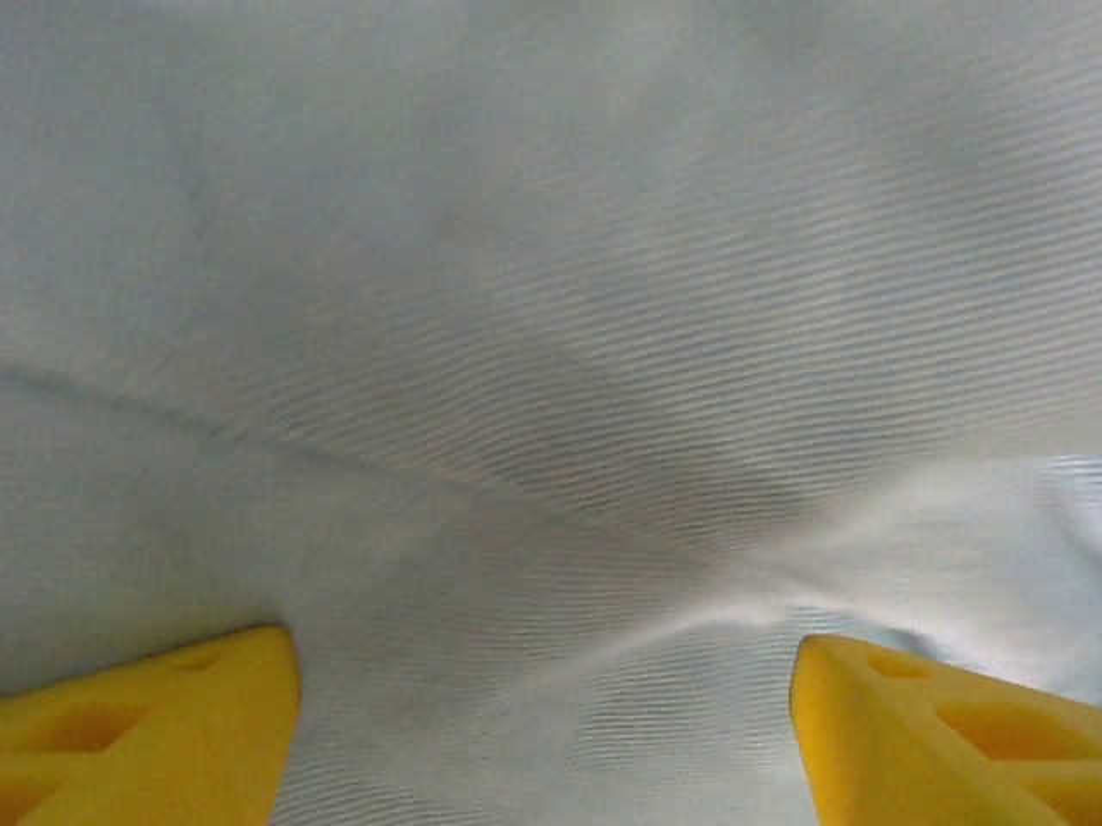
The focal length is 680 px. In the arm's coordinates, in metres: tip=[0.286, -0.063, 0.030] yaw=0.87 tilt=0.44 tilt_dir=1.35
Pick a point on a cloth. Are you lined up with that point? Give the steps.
Cloth: at (557, 357)
Going straight down, the gripper lands at: (517, 624)
Gap right in the image ≈ 0.005 m
Gap up in the image ≈ 0.042 m
Image right, in the arm's axes = (cos(yaw), sin(yaw)) = (cos(0.87), sin(0.87)) = (0.645, 0.764)
Image up, in the arm's axes = (-sin(yaw), cos(yaw)) = (-0.764, 0.645)
Move = gap right · image right + gap up · image up = 0.005 · (0.645, 0.764) + 0.042 · (-0.764, 0.645) = (-0.029, 0.031) m
Goal = tip + move = (0.286, -0.063) + (-0.029, 0.031) = (0.257, -0.032) m
Distance to move = √((-0.029)² + 0.031²) = 0.042 m
Lined up (within 0.02 m)? 0.042 ≥ 0.02, so no
